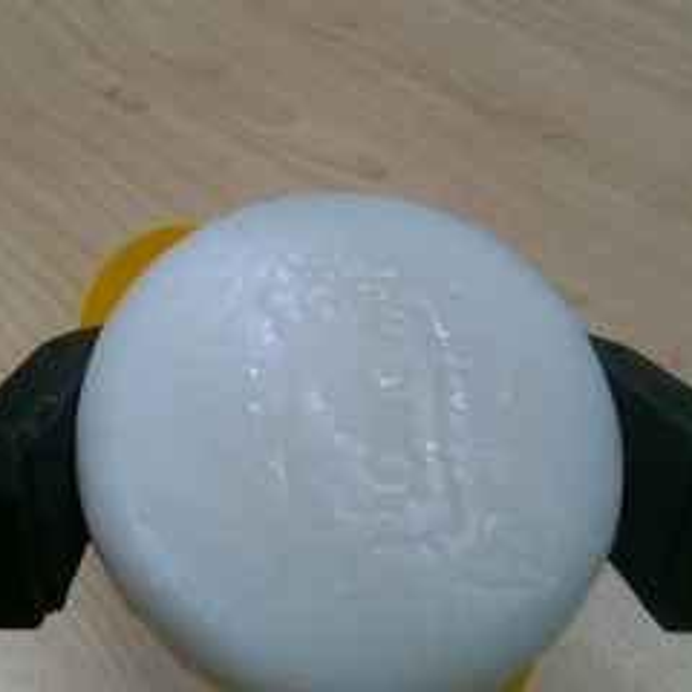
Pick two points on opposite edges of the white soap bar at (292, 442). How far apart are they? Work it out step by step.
Actual span ≈ 6.3 cm
Opposite edges: (79, 442), (618, 442)
Span in pixels = 618 - 79 = 539 px
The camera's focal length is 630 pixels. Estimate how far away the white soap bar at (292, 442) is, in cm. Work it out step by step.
Depth = focal length · actual span / span in pixels = 630 · 6.3 / 539 = 7.4 cm
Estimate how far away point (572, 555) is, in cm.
6.6
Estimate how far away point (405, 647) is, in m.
0.061
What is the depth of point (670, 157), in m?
0.234
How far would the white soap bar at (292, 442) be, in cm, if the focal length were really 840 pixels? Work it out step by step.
Depth = focal length · actual span / span in pixels = 840 · 6.3 / 539 = 9.8 cm
